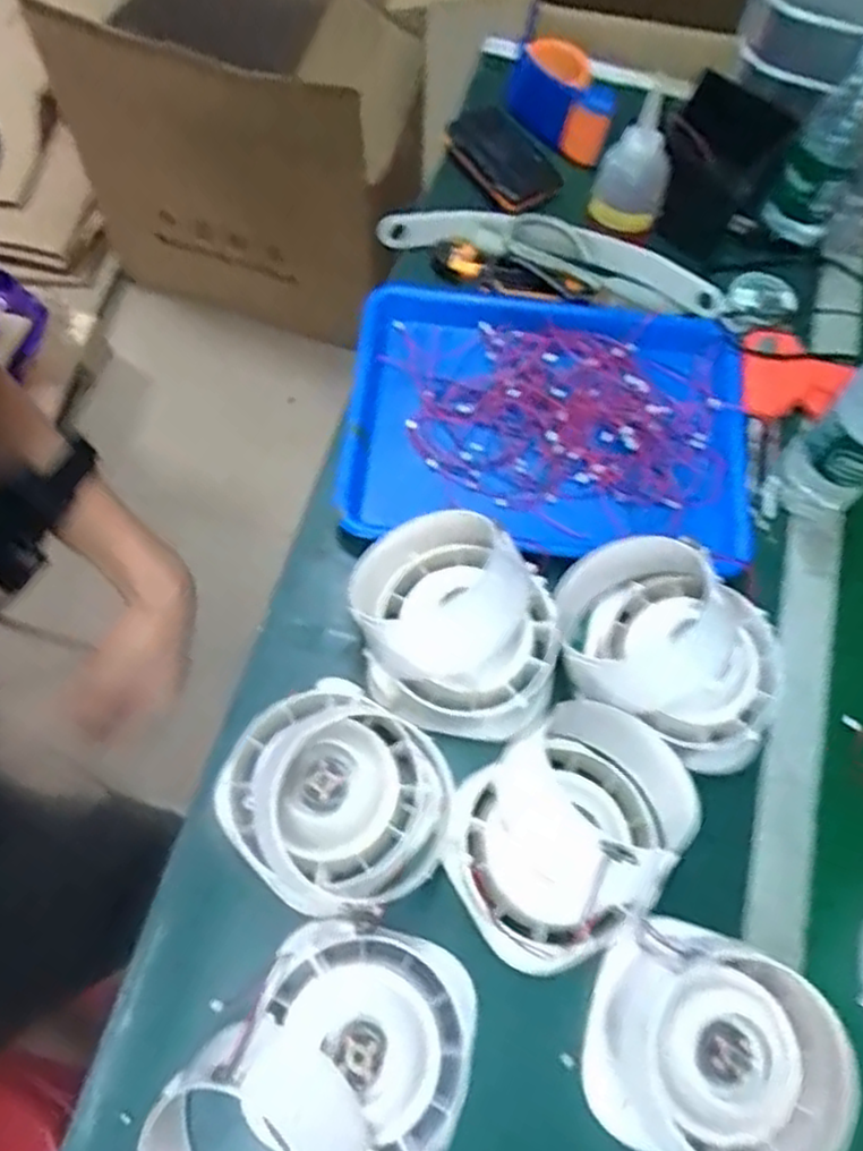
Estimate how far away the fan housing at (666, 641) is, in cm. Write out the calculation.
Endpoints: (688, 541), (688, 769)
Physical size ~ 16.6 cm
Size in pixels = 769 - 541 = 228 px
Focal length ~ 830 px
Distance = focal length * physical size / size in pixels = 830 * 16.6 / 228 = 60.4 cm
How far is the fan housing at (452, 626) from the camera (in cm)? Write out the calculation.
Endpoints: (455, 510), (455, 738)
Physical size ~ 16.7 cm
Size in pixels = 738 - 510 = 228 px
Distance = focal length * physical size / size in pixels = 830 * 16.7 / 228 = 60.8 cm
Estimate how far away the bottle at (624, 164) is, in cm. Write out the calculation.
Endpoints: (659, 89), (614, 233)
Physical size ~ 13.6 cm
Size in pixels = sqrt((659 - 614)**2 + (233 - 89)**2) = 151 px
Distance = focal length * physical size / size in pixels = 830 * 13.6 / 151 = 74.8 cm
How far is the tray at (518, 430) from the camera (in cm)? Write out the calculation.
Endpoints: (346, 412), (744, 451)
Physical size ~ 34.5 cm
Size in pixels = sqrt((744 - 346)**2 + (451 - 412)**2) = 400 px
Distance = focal length * physical size / size in pixels = 830 * 34.5 / 400 = 71.6 cm
